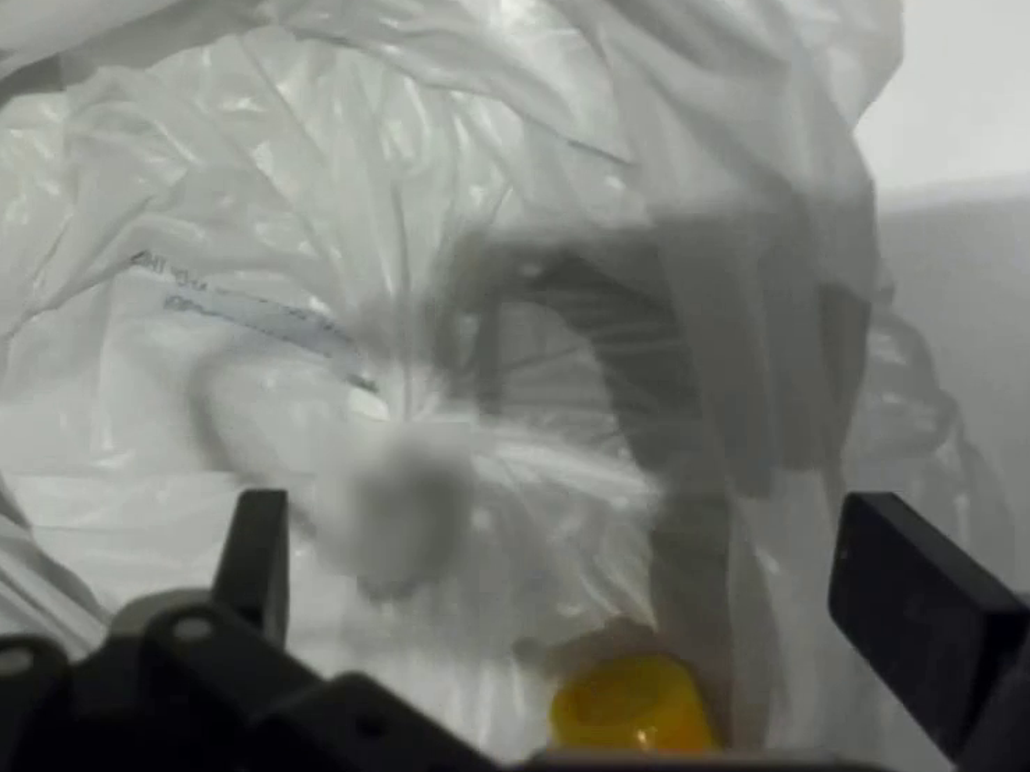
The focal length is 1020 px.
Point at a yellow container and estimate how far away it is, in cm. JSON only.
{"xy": [630, 703], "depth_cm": 25.5}
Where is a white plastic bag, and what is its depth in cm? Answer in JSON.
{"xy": [105, 197], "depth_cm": 25.7}
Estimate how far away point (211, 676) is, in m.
0.106
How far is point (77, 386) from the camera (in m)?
0.282
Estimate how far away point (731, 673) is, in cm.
25.2
